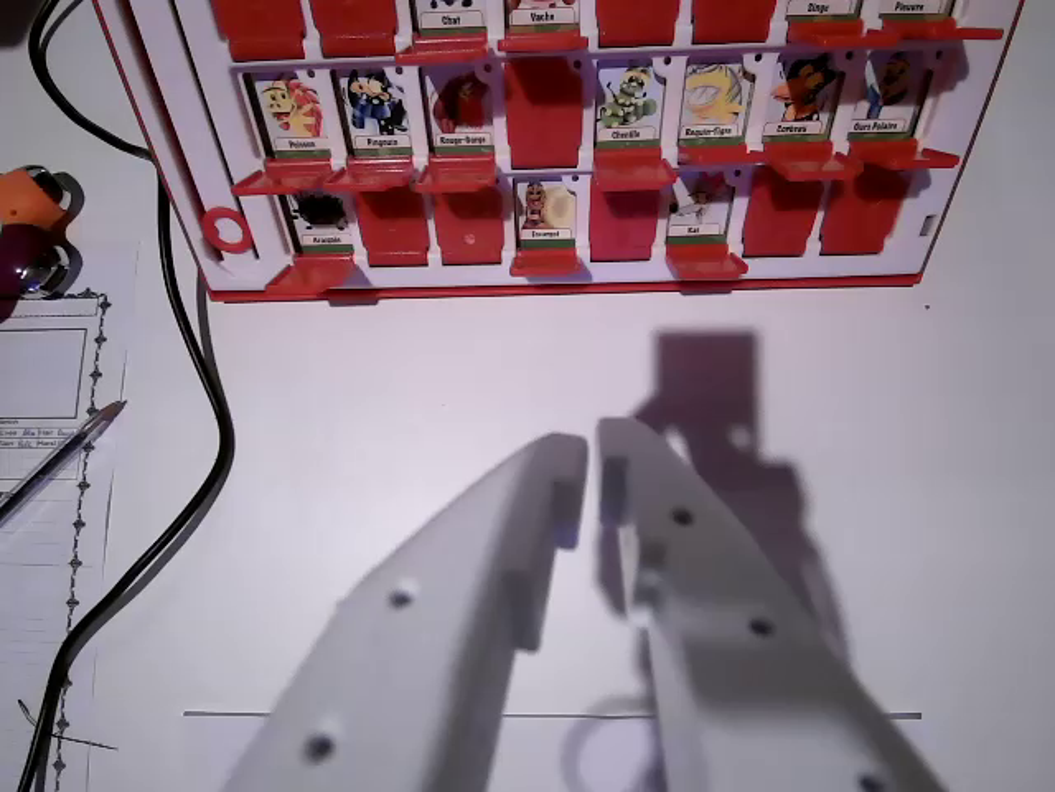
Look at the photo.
Side to side, the width of the red flap board at [544, 86] is about 2.8 cm.
The distance between the camera and the card at [803, 99] comes out to 20.7 cm.
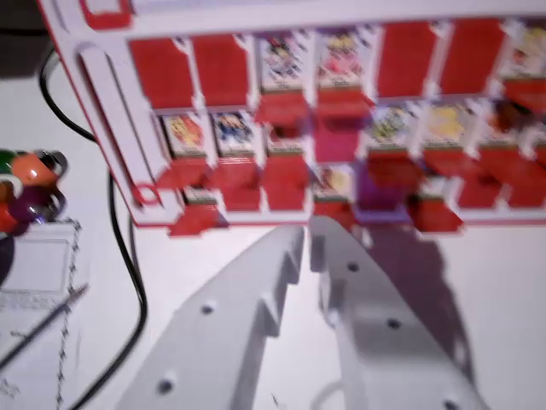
The distance between the camera and the pen comes out to 23.0 cm.
